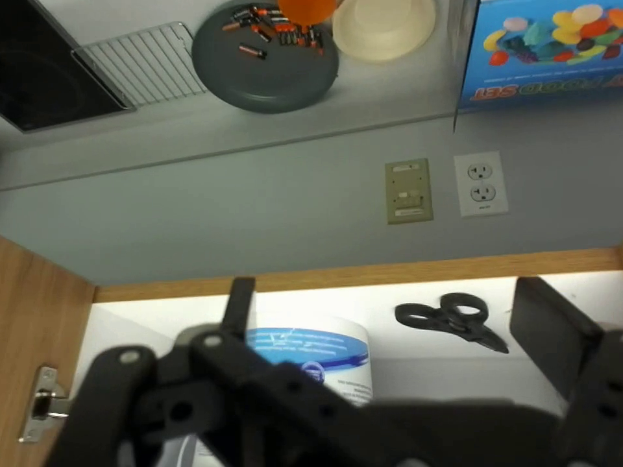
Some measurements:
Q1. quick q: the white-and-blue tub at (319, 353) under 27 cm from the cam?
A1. No.

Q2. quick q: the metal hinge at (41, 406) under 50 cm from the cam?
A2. Yes.

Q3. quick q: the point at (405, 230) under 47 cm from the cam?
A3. No.

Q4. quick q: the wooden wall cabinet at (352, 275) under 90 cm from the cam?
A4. Yes.

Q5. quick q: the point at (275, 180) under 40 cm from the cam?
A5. No.

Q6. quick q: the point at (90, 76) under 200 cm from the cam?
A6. Yes.

